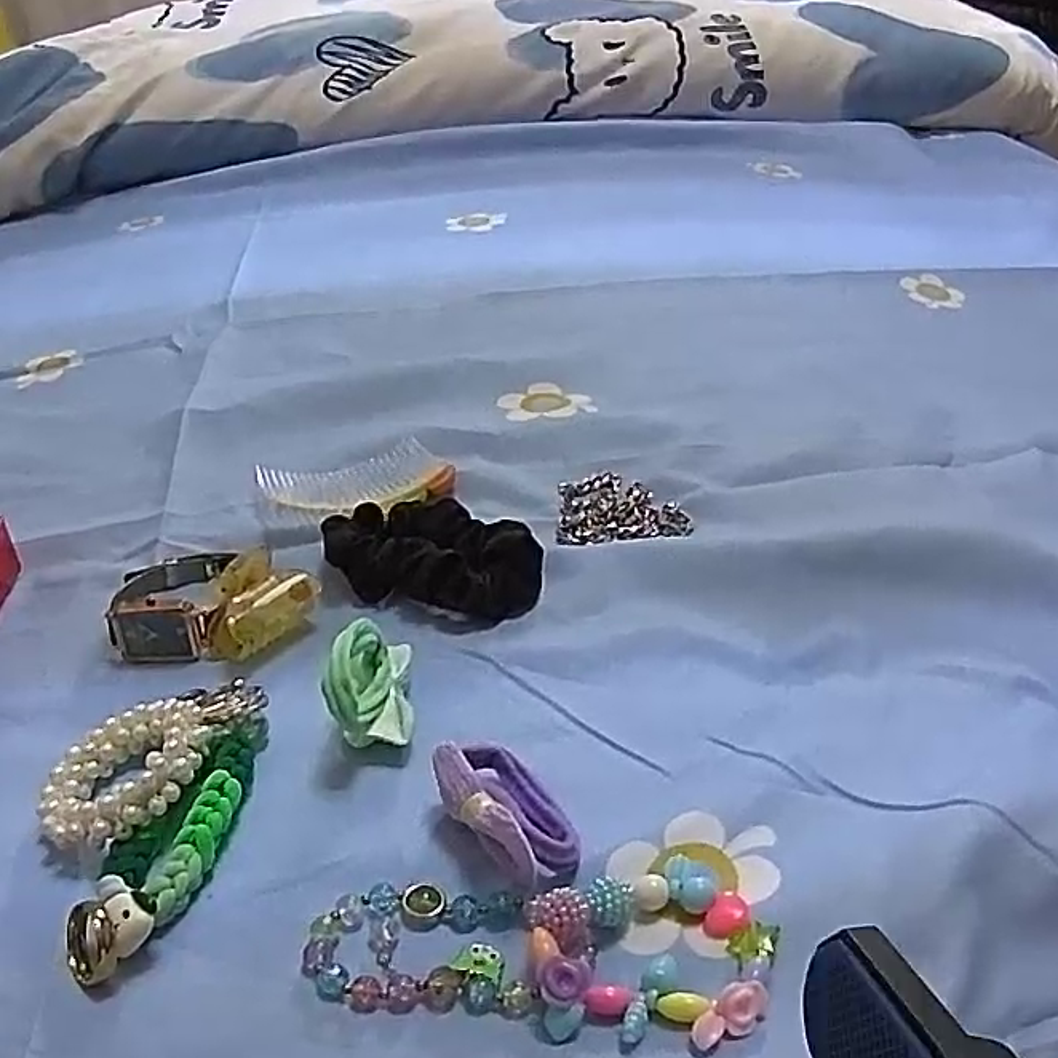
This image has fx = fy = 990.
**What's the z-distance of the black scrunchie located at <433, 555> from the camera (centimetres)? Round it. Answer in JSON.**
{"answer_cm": 35}

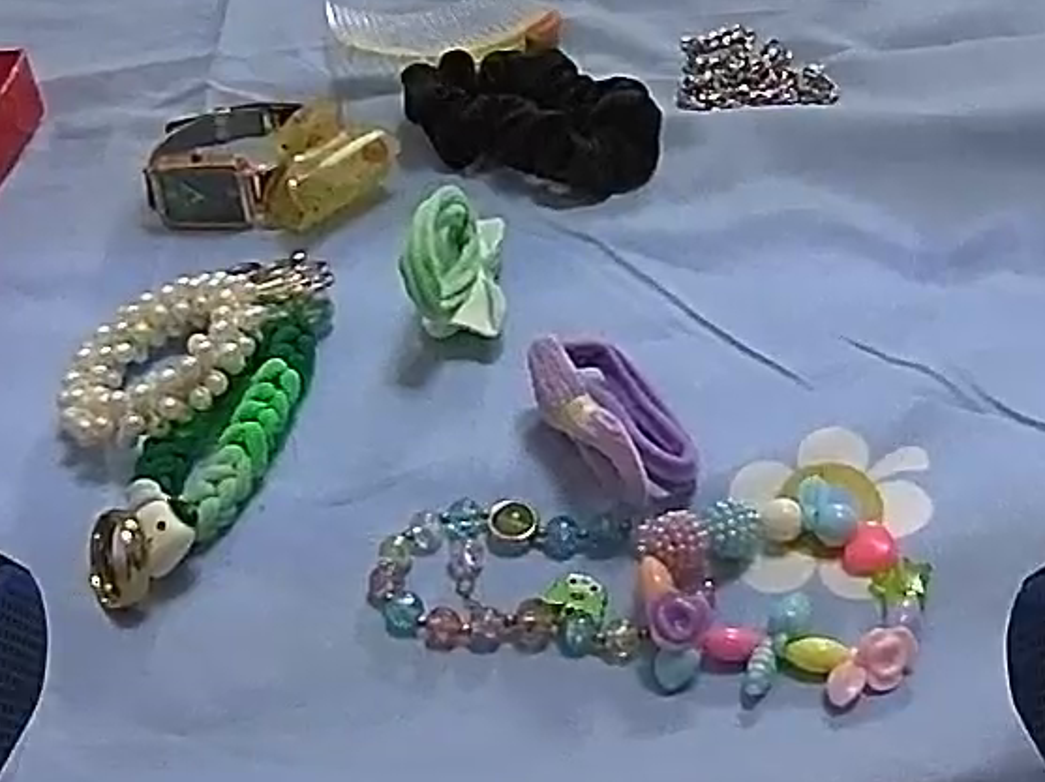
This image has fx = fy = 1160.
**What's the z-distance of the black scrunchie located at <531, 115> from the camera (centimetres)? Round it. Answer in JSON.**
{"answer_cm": 35}

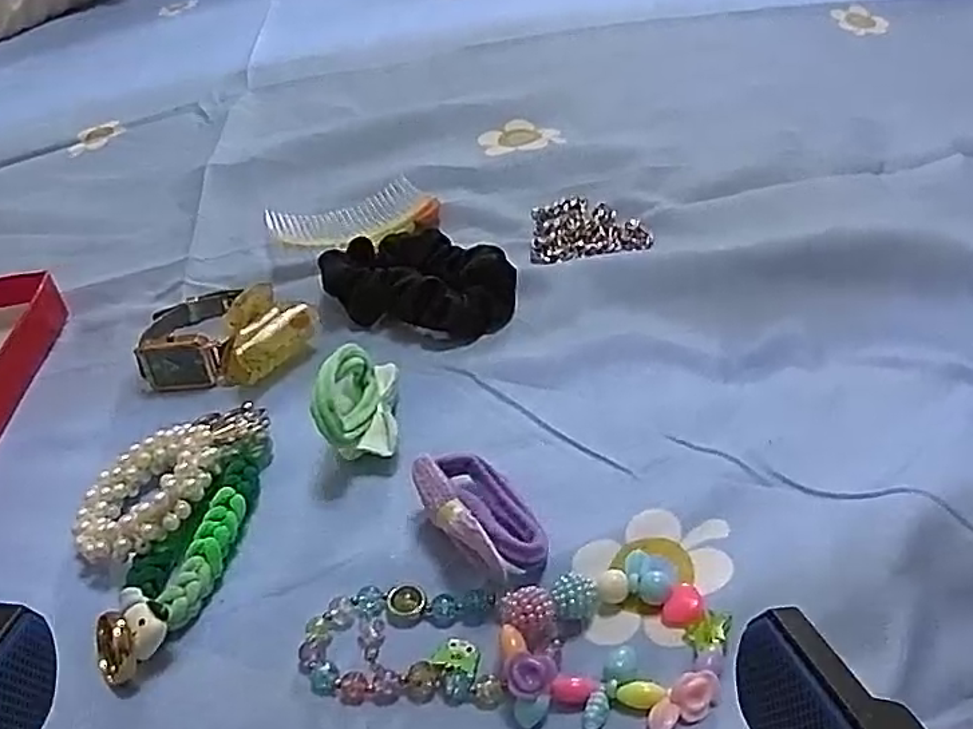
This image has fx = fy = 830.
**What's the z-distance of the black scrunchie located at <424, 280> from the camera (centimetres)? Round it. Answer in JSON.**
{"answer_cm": 33}

